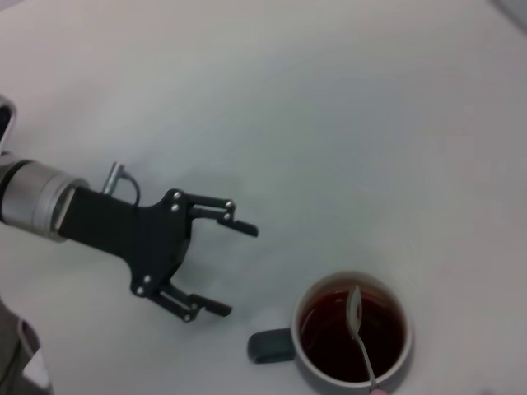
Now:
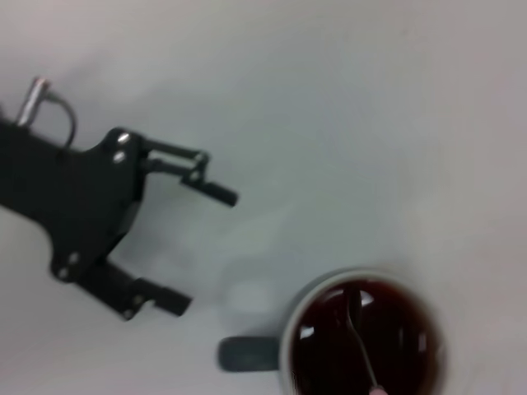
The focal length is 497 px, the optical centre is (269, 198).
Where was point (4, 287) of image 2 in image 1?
[87, 323]
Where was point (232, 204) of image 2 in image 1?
[255, 235]
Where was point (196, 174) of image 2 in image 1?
[227, 215]
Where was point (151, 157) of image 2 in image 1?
[195, 207]
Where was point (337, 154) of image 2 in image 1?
[327, 200]
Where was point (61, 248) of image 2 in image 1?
[137, 274]
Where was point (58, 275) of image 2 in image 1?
[136, 292]
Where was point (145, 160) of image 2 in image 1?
[192, 208]
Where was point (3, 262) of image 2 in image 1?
[86, 304]
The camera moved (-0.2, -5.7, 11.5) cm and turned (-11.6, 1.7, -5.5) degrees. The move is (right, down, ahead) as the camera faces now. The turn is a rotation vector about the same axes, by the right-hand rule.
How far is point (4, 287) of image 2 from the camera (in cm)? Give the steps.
In image 1: (87, 323)
Lens distortion: small
Corrected for the turn = (87, 323) rotated by (11.6, -1.7, 5.5) degrees = (69, 203)
Shift in y = 203 − 287 = -84 px
Pixels from centre = 203 − 198 = 5 px
Depth = (focal length × move down − pixels from centre × move ahead) / shift = (497 × (-5.7) − 5 × 11.5) / (-84) = (-2832.9 − 57.5) / (-84) = -2890.4 / (-84) = 34.4 cm
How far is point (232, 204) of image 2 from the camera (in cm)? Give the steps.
In image 1: (255, 235)
Lens distortion: small
Corrected for the turn = (255, 235) rotated by (11.6, -1.7, 5.5) degrees = (241, 132)
Shift in y = 132 − 204 = -72 px
Pixels from centre = 132 − 198 = -66 px
Depth = (focal length × move down − pixels from centre × move ahead) / shift = (497 × (-5.7) − (-66) × 11.5) / (-72) = (-2832.9 − (-759)) / (-72) = -2073.9 / (-72) = 28.8 cm
